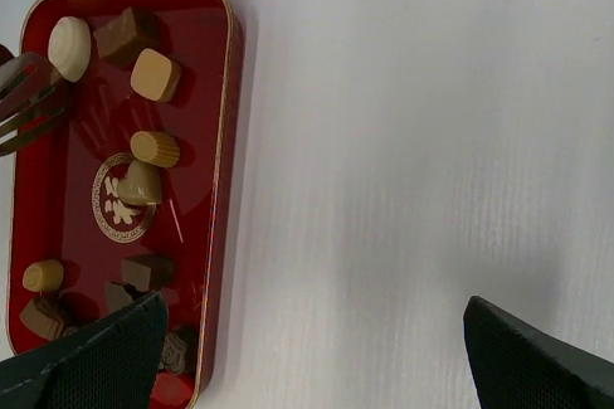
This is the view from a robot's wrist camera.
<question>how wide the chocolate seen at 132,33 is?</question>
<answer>about 23 millimeters</answer>
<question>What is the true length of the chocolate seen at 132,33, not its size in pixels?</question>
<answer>about 40 millimeters</answer>
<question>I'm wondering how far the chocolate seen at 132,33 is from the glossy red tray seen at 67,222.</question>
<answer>about 132 millimeters</answer>
